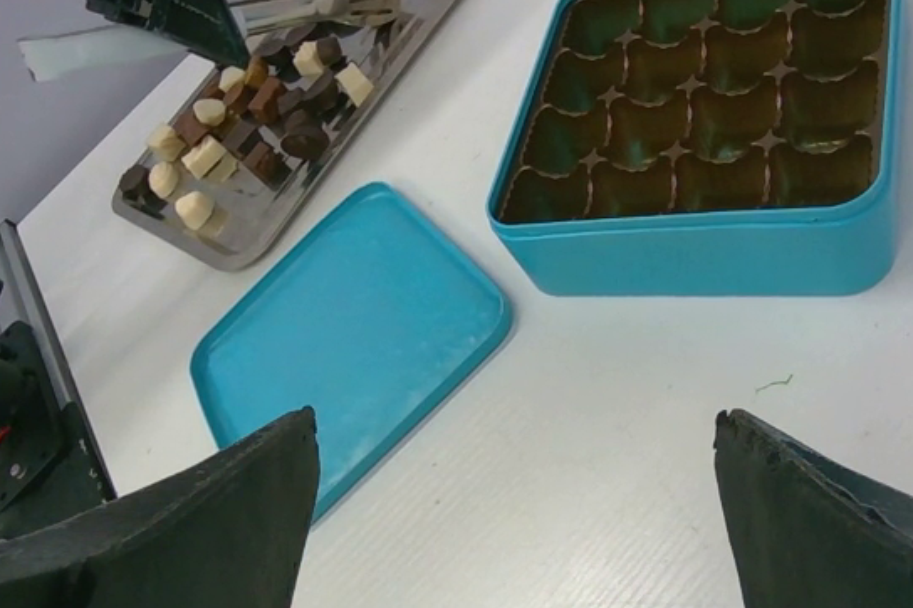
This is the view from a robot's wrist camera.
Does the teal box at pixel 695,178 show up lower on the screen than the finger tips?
no
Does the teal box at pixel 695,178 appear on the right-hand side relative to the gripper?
yes
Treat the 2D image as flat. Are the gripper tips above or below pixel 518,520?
above
